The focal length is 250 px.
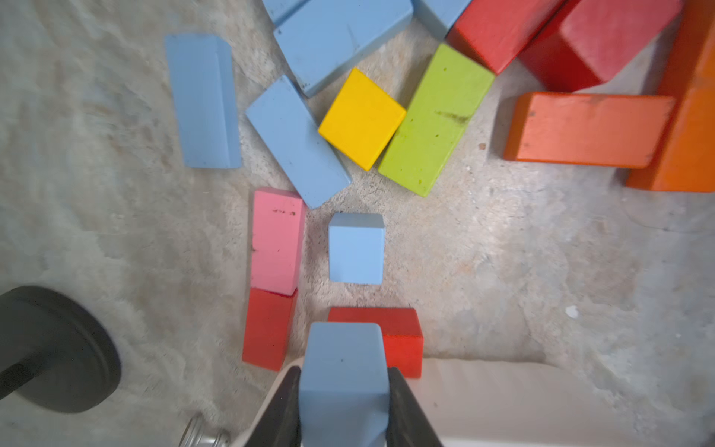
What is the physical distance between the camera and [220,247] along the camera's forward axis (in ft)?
0.54

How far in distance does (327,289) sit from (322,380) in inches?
3.64

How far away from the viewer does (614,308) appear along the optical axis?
15.4 centimetres

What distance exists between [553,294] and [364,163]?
5.62 inches

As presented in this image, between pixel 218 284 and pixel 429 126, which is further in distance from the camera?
pixel 218 284

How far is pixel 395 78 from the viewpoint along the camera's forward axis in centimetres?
12.7

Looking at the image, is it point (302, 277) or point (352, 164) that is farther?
point (302, 277)

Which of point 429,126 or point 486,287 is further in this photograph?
point 486,287

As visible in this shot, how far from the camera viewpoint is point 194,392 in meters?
0.21

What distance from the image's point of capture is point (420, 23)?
0.12m

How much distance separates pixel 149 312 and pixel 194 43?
0.17 metres

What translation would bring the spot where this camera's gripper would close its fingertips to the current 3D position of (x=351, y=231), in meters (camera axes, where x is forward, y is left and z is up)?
(0.031, -0.002, 0.052)

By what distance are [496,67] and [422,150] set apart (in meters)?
0.04

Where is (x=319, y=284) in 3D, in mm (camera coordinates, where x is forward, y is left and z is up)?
(167, 19, -31)

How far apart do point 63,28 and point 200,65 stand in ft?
0.29

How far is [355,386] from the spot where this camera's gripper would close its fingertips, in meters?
0.02

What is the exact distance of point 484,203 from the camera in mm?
142

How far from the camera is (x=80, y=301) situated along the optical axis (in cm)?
19.0

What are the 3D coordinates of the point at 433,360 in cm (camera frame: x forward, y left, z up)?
(16.6, -5.8, -7.9)

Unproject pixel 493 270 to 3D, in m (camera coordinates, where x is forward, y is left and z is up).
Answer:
(0.153, -0.090, -0.020)

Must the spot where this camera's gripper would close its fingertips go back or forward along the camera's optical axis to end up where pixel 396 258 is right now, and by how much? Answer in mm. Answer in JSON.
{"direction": "forward", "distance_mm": 61}

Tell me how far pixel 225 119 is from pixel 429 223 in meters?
0.12

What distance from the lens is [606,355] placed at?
16.4 cm

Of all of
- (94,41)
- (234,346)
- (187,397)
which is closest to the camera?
(94,41)

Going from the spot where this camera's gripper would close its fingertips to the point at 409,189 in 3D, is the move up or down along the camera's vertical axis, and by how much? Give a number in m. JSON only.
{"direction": "up", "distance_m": 0.073}

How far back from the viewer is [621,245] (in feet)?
0.47

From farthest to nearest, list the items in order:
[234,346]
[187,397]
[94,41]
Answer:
[187,397]
[234,346]
[94,41]
